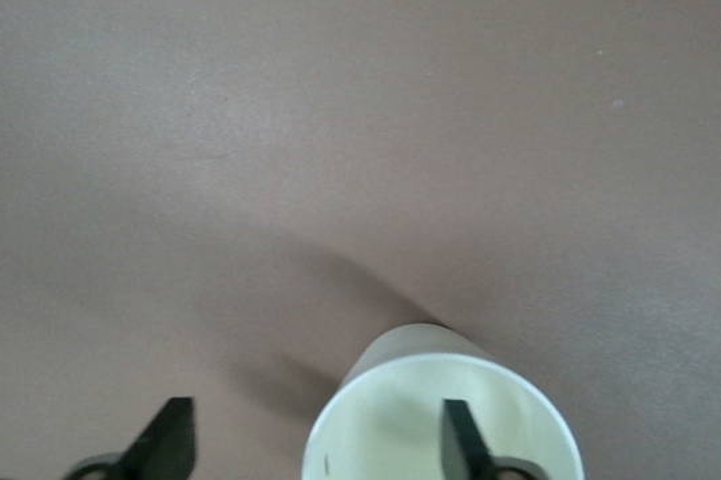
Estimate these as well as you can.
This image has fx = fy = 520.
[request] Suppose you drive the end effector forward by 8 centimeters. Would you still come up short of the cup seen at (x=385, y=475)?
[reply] nope
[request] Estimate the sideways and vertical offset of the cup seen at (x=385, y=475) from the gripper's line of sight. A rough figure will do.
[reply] right by 2 centimeters, down by 3 centimeters
